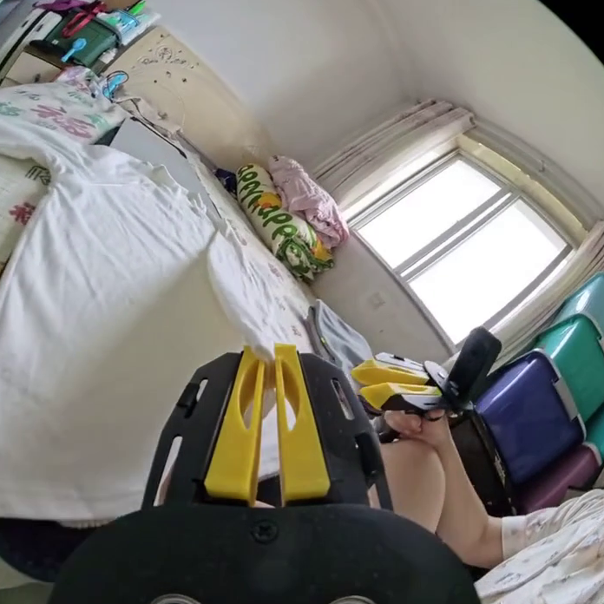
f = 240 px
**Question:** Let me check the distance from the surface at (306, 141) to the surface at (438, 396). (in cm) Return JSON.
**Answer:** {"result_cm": 283.5}

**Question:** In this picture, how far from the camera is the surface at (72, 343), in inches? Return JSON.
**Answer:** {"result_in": 5.8}

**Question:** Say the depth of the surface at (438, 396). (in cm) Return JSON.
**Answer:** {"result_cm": 24.0}

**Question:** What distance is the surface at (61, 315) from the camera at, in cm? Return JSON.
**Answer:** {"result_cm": 14.9}

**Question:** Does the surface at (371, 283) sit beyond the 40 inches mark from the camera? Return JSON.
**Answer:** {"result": true}

